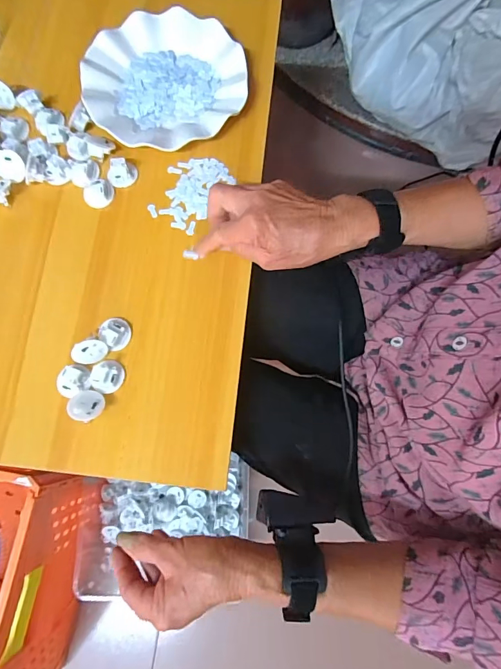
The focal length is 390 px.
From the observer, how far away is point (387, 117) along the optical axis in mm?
887

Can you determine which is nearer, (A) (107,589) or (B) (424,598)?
(B) (424,598)

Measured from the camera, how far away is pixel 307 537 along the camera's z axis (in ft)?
1.163

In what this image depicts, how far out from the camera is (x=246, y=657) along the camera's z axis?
937 mm

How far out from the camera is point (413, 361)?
1.279 feet

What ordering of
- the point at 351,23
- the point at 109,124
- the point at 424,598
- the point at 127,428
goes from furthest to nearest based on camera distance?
the point at 351,23 → the point at 109,124 → the point at 127,428 → the point at 424,598

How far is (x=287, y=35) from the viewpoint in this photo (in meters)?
0.959

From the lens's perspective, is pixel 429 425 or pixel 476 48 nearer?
pixel 429 425

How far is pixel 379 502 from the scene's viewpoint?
0.417 m

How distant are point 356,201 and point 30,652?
81.1cm

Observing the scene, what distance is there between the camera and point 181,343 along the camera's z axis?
1.332 ft

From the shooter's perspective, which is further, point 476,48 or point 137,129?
point 476,48

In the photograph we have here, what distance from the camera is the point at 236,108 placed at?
440mm

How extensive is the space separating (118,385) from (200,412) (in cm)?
8.5

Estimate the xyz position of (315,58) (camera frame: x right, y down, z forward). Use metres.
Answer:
(0.170, -0.717, 1.022)

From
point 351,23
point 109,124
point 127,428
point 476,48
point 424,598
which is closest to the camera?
point 424,598

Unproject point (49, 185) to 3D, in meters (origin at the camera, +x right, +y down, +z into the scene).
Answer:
(-0.226, -0.166, 0.441)

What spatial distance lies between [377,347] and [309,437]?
0.125m

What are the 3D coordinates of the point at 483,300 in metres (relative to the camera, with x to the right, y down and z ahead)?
(0.193, -0.028, 0.327)

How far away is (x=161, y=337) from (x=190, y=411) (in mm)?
82

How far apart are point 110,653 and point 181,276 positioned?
976 mm

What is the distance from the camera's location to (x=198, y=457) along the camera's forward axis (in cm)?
37.4

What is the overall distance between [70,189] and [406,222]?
360 mm
